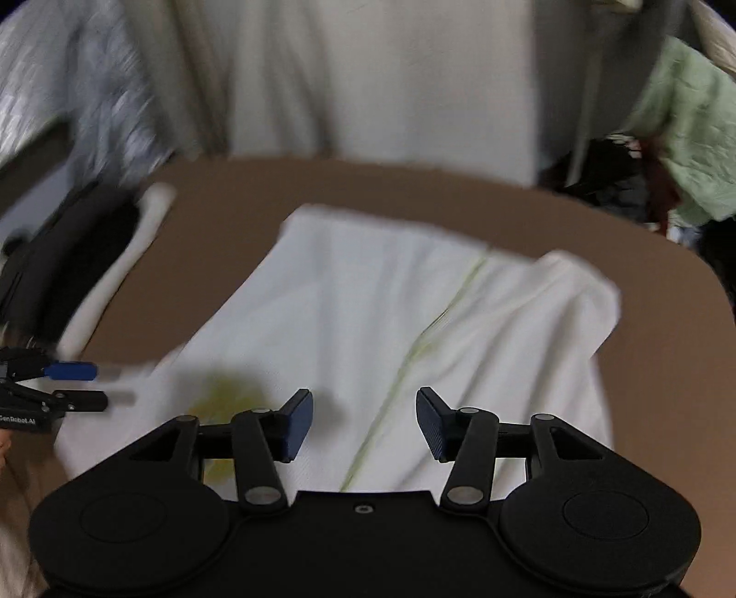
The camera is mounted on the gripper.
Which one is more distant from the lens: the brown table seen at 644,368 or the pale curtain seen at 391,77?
pale curtain
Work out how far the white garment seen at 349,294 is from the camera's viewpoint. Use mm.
430
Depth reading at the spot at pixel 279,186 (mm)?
617
